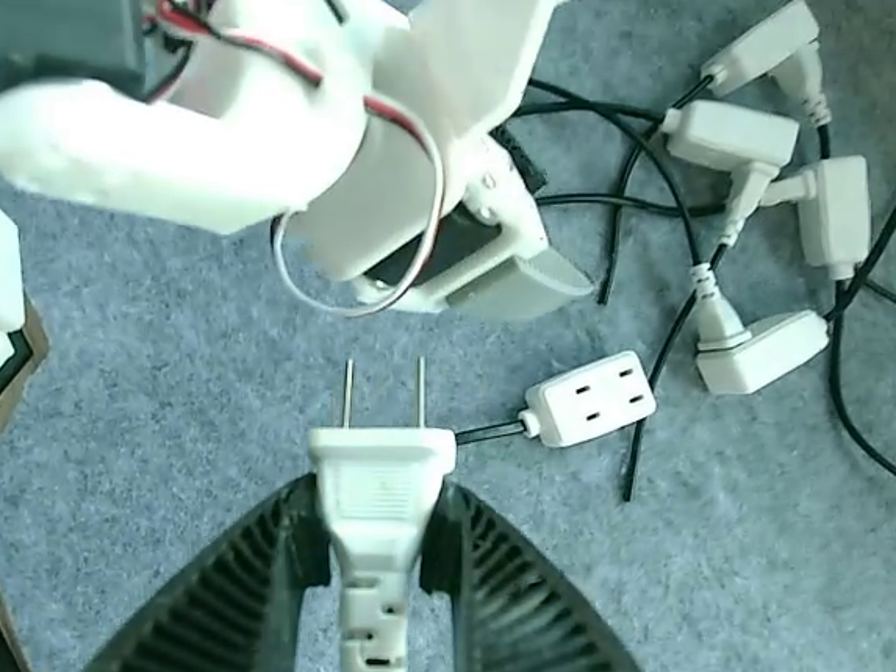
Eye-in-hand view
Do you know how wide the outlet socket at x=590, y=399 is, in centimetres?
Probably around 2.9 centimetres.
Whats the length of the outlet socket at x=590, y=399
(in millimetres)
I'd put the outlet socket at x=590, y=399 at 56 millimetres.
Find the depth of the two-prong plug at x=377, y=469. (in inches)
I'd say 4.8 inches.
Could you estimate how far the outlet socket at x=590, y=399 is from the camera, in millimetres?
The camera is 289 millimetres from the outlet socket at x=590, y=399.
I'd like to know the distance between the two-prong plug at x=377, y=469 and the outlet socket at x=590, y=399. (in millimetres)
Around 185 millimetres, point to point.
